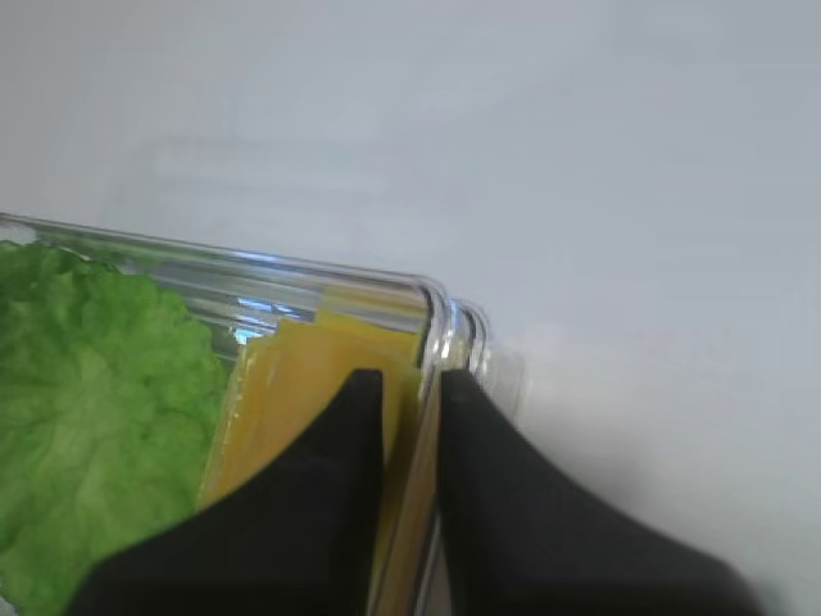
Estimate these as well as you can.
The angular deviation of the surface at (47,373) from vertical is 45°.
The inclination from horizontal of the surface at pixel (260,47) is 0°.
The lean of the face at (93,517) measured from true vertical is 77°.
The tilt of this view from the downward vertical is 31°.
